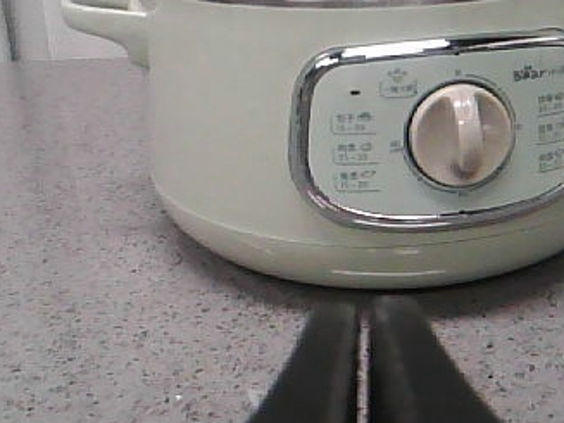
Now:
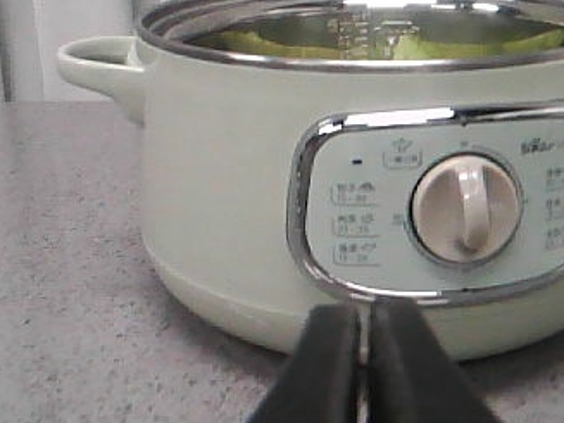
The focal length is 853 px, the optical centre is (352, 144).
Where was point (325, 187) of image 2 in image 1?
[324, 118]
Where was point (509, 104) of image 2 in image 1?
[501, 34]
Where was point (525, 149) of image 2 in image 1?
[517, 76]
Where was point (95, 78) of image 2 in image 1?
[99, 23]
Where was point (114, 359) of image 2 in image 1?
[130, 292]
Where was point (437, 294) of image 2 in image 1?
[436, 217]
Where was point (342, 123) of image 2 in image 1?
[339, 56]
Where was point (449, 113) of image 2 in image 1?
[443, 43]
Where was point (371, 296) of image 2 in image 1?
[373, 221]
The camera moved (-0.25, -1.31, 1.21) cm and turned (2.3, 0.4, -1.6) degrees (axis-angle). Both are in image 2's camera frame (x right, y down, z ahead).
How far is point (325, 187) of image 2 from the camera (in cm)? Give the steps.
Match in image 1: (324, 118)
Lens distortion: small
Corrected for the turn = (324, 118) rotated by (-2.3, -0.4, 1.6) degrees = (318, 151)
Shift in y = 151 − 187 = -36 px
Pixels from centre = 151 − 144 = 7 px
Depth = (focal length × move down − pixels from centre × move ahead) / shift = (853 × (-1.31) − 7 × 1.21) / (-36) = (-1117.43 − 8.47) / (-36) = -1125.9 / (-36) = 31.3 cm
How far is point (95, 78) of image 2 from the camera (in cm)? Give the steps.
Match in image 1: (99, 23)
Lens distortion: small
Corrected for the turn = (99, 23) rotated by (-2.3, -0.4, 1.6) degrees = (97, 50)
Shift in y = 50 − 78 = -28 px
Pixels from centre = 50 − 144 = -94 px
Depth = (focal length × move down − pixels from centre × move ahead) / shift = (853 × (-1.31) − (-94) × 1.21) / (-28) = (-1117.43 − (-113.74)) / (-28) = -1003.69 / (-28) = 35.8 cm
